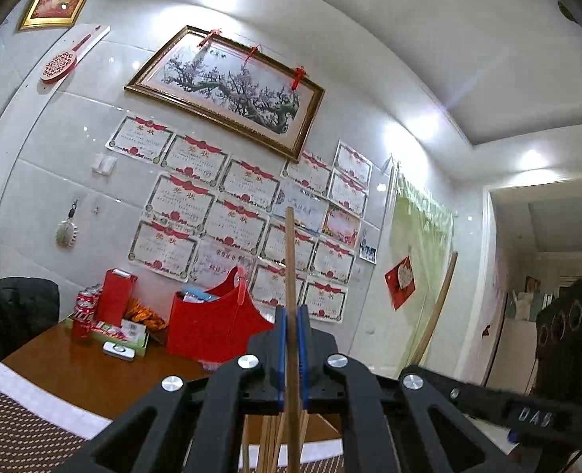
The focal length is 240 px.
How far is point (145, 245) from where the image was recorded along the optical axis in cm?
86.8

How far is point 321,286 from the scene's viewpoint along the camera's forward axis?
1242 millimetres

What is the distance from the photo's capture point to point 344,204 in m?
1.345

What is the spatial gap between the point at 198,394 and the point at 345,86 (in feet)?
6.003

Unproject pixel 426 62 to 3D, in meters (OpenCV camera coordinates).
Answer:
(0.907, -1.191, 1.144)

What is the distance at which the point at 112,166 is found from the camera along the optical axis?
80.7 cm

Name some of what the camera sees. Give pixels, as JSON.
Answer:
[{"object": "wooden chopstick", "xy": [290, 264]}]

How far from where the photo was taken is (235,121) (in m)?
1.059

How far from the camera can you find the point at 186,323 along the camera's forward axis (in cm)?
74.8

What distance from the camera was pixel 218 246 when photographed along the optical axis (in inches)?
39.90

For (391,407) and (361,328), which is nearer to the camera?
(391,407)

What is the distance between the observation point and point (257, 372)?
0.074 m

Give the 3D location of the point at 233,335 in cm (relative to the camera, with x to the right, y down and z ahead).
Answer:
(-20.8, 35.2, 80.8)

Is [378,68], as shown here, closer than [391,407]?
No

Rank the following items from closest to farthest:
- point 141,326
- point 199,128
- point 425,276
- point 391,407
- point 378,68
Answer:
point 391,407
point 141,326
point 199,128
point 378,68
point 425,276

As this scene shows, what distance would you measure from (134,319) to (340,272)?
1026mm

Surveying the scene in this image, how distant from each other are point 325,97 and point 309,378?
1.597m

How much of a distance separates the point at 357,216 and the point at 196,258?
90.8 cm
